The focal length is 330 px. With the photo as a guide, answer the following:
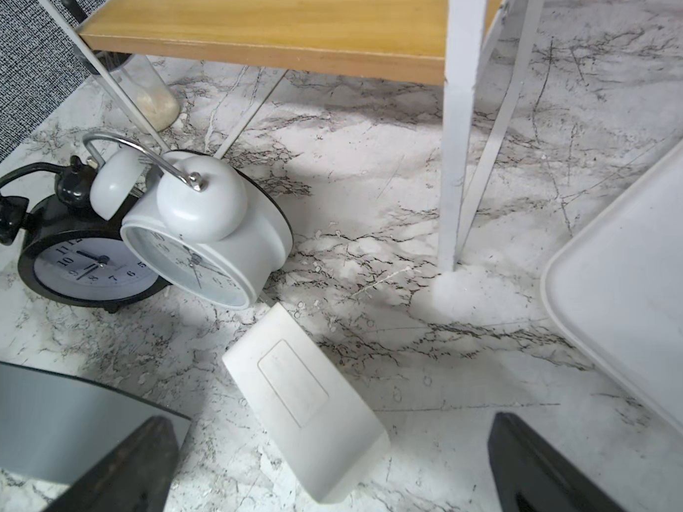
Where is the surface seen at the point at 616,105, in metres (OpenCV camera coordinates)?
(0.238, -0.122, 0.293)

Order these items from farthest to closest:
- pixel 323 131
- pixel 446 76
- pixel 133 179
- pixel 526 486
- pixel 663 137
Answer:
pixel 323 131 → pixel 663 137 → pixel 133 179 → pixel 446 76 → pixel 526 486

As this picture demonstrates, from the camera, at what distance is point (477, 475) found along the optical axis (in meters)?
0.198

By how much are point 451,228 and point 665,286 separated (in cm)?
14.1

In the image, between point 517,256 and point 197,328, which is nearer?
point 517,256

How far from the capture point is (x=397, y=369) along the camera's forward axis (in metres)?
0.236

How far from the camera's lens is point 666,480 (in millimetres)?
179

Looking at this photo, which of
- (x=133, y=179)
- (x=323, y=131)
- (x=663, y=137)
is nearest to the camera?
(x=133, y=179)

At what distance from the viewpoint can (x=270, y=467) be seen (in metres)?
0.226

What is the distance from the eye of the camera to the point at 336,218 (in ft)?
1.019

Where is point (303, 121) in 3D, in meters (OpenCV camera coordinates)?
(-0.045, -0.148, 0.388)

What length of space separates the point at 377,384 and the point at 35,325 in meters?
0.362

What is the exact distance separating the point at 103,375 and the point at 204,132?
289mm

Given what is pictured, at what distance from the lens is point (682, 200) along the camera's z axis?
239mm

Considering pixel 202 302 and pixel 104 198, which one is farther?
pixel 202 302

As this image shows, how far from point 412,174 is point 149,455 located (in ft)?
0.925

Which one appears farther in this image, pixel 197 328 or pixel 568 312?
pixel 197 328

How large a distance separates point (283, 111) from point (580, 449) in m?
0.401

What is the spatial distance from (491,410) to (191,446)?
210 mm

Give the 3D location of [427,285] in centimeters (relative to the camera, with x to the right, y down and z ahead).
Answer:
(6.5, 2.0, 25.9)

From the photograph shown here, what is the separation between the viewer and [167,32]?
20.2cm

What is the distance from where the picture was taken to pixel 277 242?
0.775ft

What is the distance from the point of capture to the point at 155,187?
206mm
